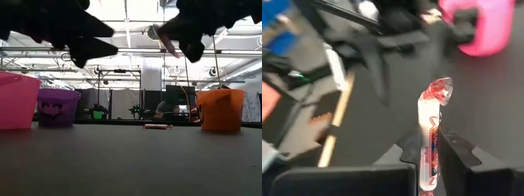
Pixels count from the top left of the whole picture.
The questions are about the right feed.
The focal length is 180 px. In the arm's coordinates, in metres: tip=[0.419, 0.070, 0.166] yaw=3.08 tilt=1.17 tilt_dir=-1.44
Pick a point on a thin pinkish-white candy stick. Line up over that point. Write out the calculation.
Thin pinkish-white candy stick: at (429, 125)
Where the gripper would land: (432, 129)
Error right in the image ≈ 0.002 m
Error up in the image ≈ -0.004 m
Image right, in the arm's axes = (cos(yaw), sin(yaw)) = (cos(3.08), sin(3.08)) = (-0.998, 0.062)
Image up, in the arm's axes = (-sin(yaw), cos(yaw)) = (-0.062, -0.998)
Move = error right × image right + error up × image up = 0.002 × (-0.998, 0.062) + (-0.004) × (-0.062, -0.998) = (-0.002, 0.004) m
New position = tip + move = (0.419, 0.070) + (-0.002, 0.004) = (0.417, 0.074) m
Distance to move = √((-0.002)² + 0.004²) = 0.004 m
Lined up before the move (within 0.02 m)? 0.004 < 0.02, so yes
